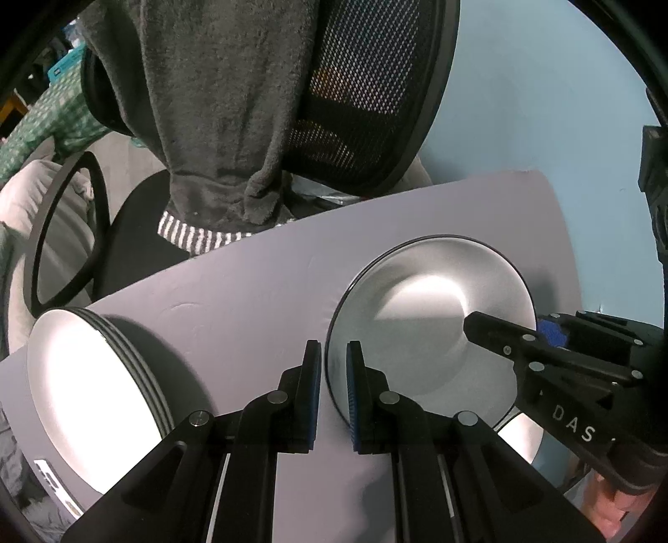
The photo places the spot at <480, 128> at a depth of 33 cm.
The photo places the spot at <199, 153> at a depth of 29 cm.
The photo places the spot at <213, 197> at a depth of 36 cm.
The photo places the spot at <353, 478> at a depth of 18 cm.
The photo places the spot at <522, 198> at a depth of 23 cm.
The photo places the spot at <366, 317> at a depth of 15 cm.
Measured point to point, the spot at <480, 128> and the spot at <353, 478> are 52 cm apart.
